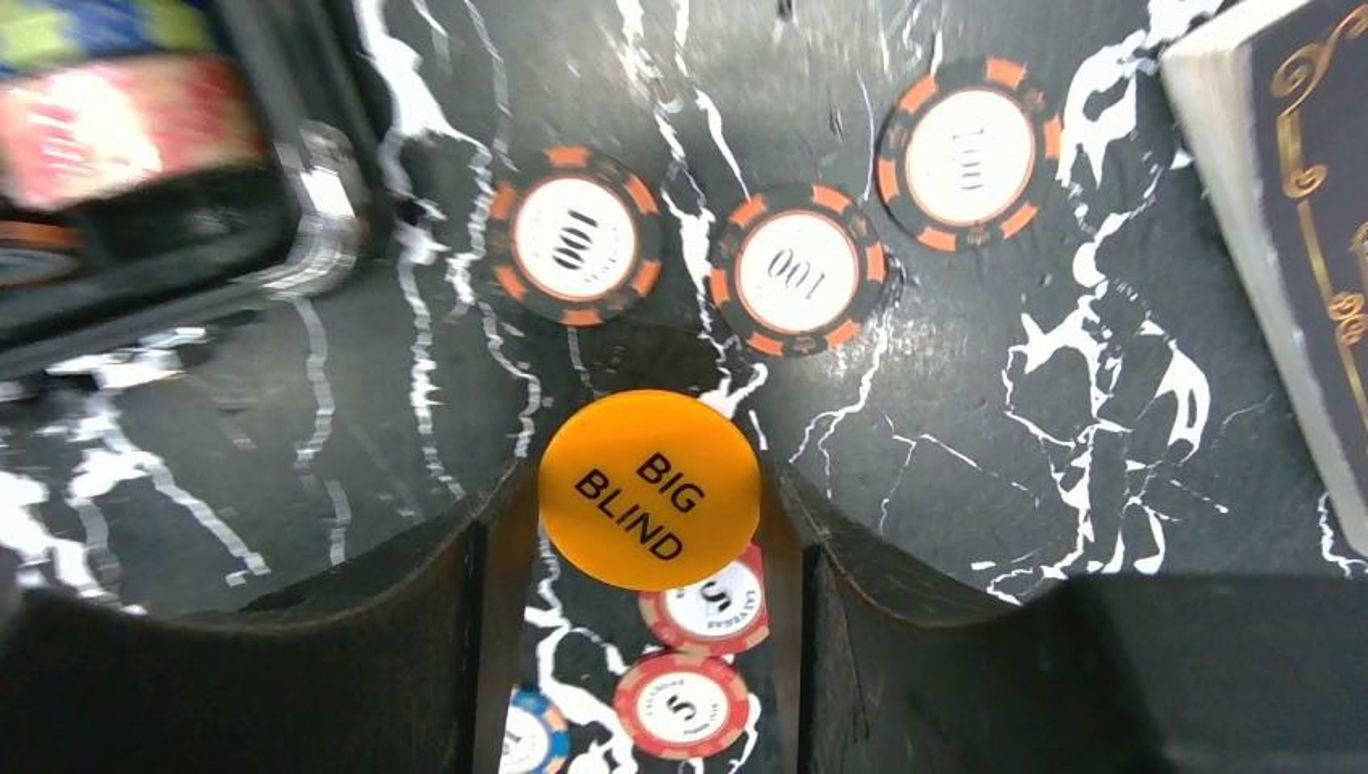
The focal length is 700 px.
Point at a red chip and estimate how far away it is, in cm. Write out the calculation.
Pixel: (681, 700)
Edges: (615, 707), (749, 707)
Apparent size = 749 - 615 = 134 px
Real size: about 3.9 cm
Distance from the camera = focal length * real size / apparent size = 700 * 3.9 / 134 = 20.4 cm
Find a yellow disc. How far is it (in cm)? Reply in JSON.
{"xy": [647, 474], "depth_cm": 14.5}
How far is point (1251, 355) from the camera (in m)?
0.17
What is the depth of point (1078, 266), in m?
0.16
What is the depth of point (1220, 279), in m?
0.16
